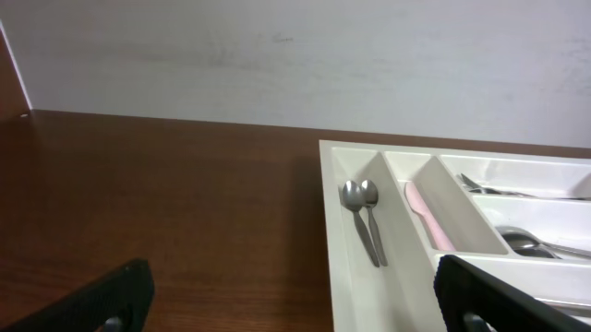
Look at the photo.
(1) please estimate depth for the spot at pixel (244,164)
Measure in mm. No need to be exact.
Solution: 482 mm
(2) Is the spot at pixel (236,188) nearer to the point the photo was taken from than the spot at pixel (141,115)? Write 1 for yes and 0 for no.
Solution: 1
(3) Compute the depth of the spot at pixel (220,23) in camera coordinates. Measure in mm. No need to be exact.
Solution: 534 mm
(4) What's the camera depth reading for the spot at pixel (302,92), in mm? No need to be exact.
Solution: 592 mm
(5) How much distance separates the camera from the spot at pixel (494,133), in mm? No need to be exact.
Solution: 625 mm
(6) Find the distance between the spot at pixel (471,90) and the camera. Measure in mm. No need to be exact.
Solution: 582 mm
